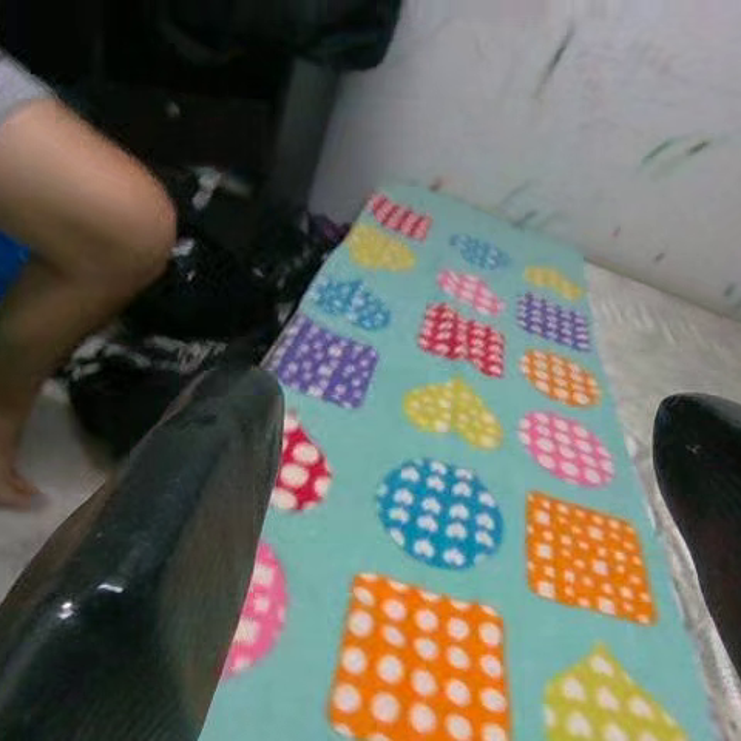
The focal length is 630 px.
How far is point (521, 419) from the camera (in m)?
0.809
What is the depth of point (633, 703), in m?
0.524
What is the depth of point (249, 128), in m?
0.995
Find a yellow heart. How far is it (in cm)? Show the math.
Pixel: (442, 408)
Edges: (406, 394), (499, 423)
Size in pixels = sqrt((499 - 406)^2 + (423 - 394)^2) = 97 px
Real size ≈ 12.1 cm
Distance = focal length * real size / size in pixels = 630 * 12.1 / 97 = 78.6 cm
